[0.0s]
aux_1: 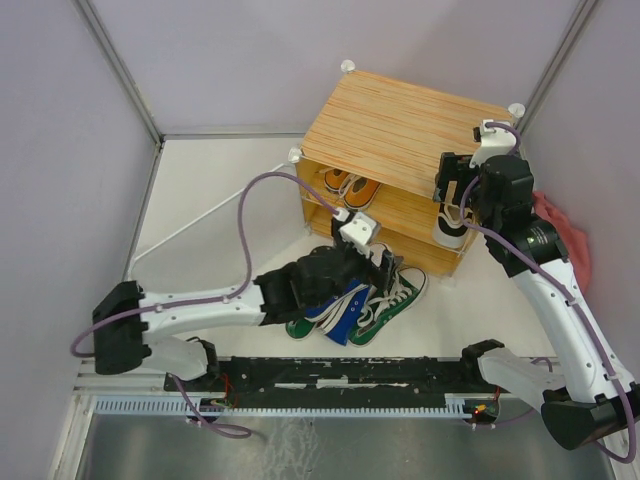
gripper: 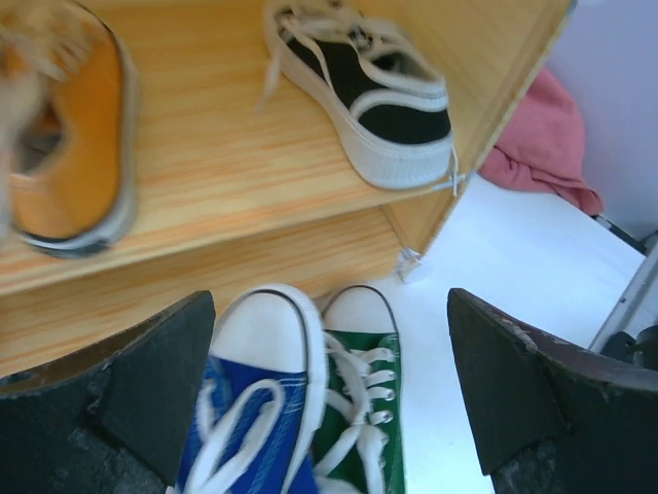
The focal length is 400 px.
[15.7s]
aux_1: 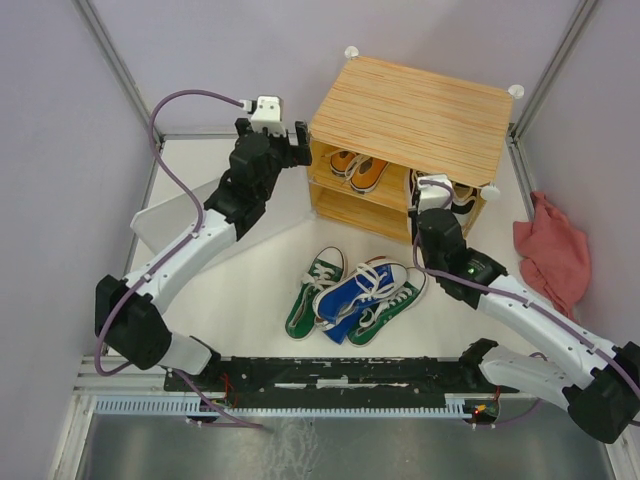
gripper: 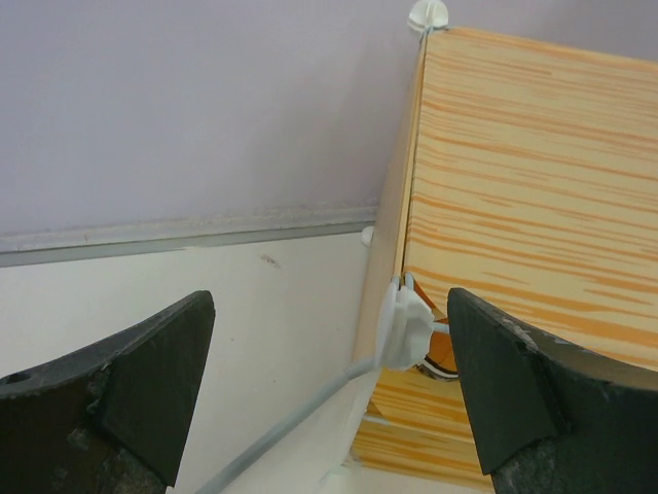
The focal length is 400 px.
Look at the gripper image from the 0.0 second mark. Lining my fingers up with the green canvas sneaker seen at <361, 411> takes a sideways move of 2.3 centimeters to the right.
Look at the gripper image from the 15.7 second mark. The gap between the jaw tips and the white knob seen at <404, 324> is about 3.2 centimeters.
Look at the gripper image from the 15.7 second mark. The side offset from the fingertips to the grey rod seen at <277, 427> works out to 5.8 centimeters to the left.
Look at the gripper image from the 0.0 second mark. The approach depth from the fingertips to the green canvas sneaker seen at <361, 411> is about 1.8 centimeters.
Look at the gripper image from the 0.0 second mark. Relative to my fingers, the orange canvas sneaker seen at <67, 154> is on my left.
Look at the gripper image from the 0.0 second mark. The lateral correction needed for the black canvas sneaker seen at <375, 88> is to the right.
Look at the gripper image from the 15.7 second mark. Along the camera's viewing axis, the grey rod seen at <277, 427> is 42.3 centimeters out.
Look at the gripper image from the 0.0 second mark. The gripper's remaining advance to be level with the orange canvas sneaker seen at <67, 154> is 11.1 centimeters.
